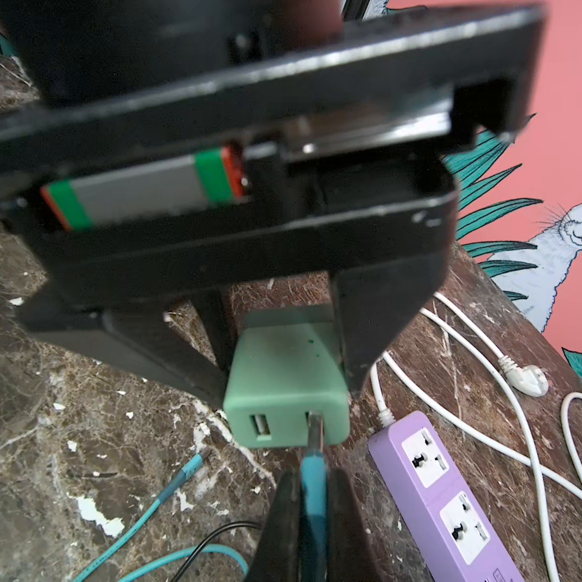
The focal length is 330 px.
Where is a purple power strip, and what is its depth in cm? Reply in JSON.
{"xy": [425, 504], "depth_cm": 23.8}
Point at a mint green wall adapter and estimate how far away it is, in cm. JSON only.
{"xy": [285, 372], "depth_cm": 10.7}
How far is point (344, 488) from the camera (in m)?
0.08
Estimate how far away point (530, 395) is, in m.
0.39
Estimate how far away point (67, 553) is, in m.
0.17
